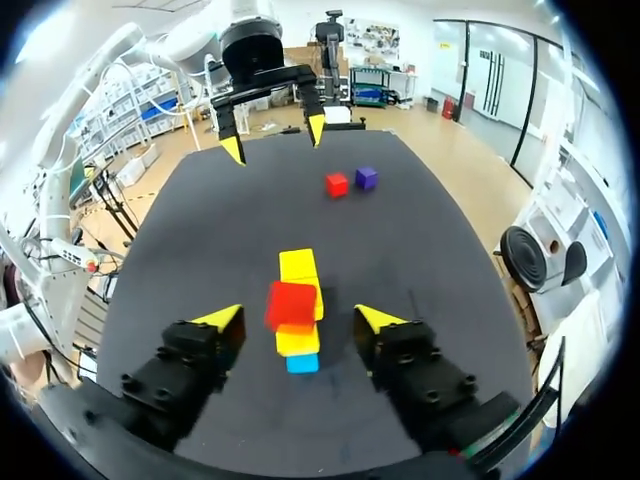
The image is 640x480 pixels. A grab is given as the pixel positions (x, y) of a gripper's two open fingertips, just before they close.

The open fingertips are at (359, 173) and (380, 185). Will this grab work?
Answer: Yes

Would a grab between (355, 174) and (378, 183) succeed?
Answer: Yes

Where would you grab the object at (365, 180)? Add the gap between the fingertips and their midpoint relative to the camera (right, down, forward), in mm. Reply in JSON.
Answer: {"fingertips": [[350, 177], [381, 183]], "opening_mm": 63, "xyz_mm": [116, -103, 396]}

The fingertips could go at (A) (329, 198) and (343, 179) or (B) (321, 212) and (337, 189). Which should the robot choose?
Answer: A

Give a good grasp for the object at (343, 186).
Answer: [[320, 186], [352, 185]]

